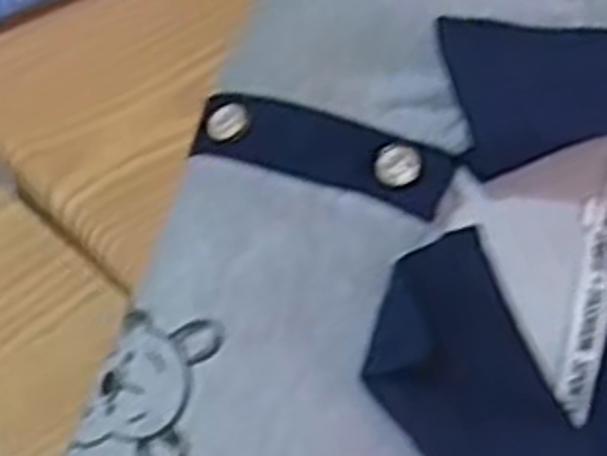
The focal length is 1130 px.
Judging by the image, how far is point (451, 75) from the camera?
0.34 meters

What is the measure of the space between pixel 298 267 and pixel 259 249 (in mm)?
12

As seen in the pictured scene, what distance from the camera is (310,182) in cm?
33.1

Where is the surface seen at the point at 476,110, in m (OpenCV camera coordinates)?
(0.051, -0.035, 0.340)

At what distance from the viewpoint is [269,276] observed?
32.8 centimetres

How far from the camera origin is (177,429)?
317mm

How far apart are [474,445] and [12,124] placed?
0.995 ft

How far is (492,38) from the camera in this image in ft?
1.13

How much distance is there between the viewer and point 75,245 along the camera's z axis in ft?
1.62

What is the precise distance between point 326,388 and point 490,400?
48 mm

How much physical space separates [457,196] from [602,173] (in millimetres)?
58

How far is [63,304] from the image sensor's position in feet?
1.54

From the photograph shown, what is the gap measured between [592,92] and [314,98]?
0.09 meters

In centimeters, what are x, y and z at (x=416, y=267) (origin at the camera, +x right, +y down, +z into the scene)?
(3.2, 1.1, 32.5)

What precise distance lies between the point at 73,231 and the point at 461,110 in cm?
22.1

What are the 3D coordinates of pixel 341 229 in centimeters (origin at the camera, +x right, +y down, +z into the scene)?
(1.1, 0.1, 33.1)

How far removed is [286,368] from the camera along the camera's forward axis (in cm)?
32.3

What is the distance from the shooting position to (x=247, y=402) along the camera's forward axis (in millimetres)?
319
